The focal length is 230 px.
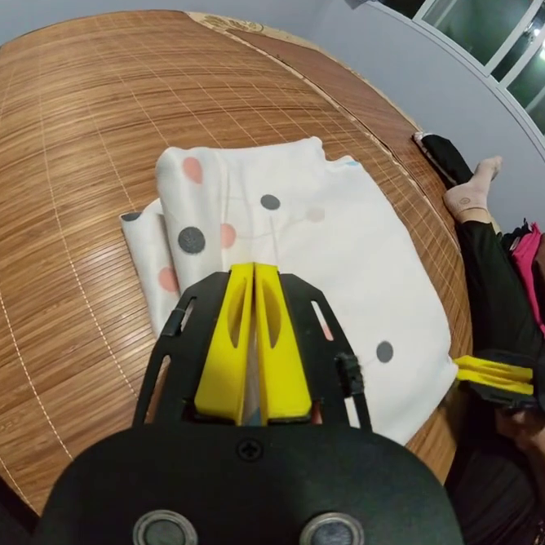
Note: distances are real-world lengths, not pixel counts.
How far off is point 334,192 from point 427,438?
0.433 metres

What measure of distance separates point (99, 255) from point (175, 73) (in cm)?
48.9

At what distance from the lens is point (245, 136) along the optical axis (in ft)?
1.190

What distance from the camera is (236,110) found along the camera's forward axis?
0.391 meters

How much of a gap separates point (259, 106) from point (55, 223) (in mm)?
453

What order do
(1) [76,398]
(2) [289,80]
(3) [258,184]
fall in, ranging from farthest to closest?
(2) [289,80], (3) [258,184], (1) [76,398]

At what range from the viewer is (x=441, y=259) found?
0.489 m

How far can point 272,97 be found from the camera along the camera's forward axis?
1.564 feet

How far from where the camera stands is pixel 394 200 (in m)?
0.489

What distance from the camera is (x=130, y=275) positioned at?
0.202m

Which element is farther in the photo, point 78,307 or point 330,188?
point 330,188

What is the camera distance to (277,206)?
27.9cm

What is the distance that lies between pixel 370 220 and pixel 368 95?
3.661 ft

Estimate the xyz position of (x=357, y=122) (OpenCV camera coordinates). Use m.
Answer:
(0.284, -0.477, 0.627)

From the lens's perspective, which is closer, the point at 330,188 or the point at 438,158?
the point at 330,188

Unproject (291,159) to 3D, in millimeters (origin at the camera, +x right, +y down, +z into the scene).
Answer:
(32, -175, 335)

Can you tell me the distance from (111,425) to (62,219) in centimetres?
22.1

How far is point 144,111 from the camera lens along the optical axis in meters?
0.297

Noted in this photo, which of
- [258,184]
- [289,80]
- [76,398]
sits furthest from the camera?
[289,80]

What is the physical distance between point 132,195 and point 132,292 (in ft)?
0.402

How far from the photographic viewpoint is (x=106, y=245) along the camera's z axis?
0.659 ft

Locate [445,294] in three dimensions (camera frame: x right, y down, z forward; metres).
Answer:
(0.390, 0.050, 0.436)

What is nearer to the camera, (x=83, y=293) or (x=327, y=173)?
(x=83, y=293)
